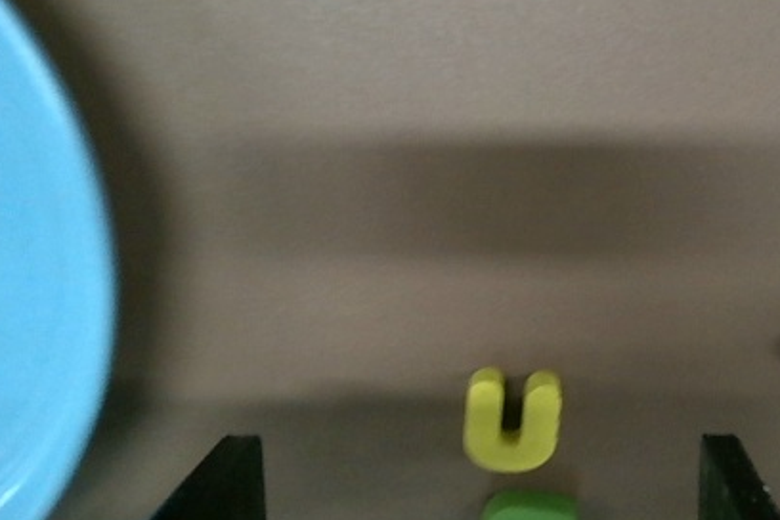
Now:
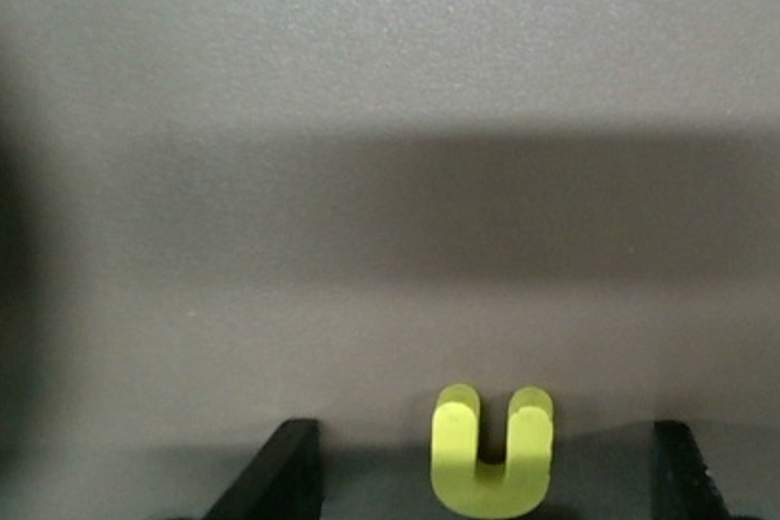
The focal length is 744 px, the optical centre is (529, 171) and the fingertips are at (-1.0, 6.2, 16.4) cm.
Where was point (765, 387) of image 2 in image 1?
[721, 373]
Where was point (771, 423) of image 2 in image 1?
[724, 401]
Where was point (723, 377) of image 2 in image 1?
[689, 363]
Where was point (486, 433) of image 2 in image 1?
[508, 403]
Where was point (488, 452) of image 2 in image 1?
[509, 419]
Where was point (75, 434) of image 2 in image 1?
[196, 381]
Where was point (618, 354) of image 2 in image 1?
[611, 345]
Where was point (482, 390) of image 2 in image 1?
[506, 369]
